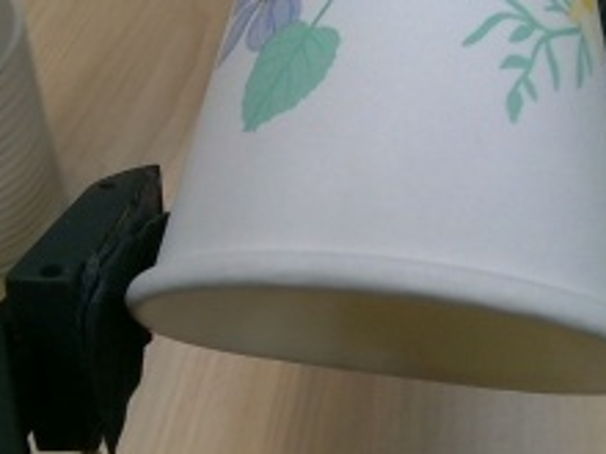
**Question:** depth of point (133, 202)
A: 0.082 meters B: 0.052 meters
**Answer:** A: 0.082 meters

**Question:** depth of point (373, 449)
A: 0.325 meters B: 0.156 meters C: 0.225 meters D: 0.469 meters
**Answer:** C: 0.225 meters

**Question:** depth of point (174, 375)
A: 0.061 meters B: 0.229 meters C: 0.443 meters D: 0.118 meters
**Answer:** B: 0.229 meters

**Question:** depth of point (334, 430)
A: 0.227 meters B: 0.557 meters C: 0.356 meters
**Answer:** A: 0.227 meters

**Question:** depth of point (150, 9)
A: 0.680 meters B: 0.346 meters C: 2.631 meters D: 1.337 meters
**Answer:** B: 0.346 meters

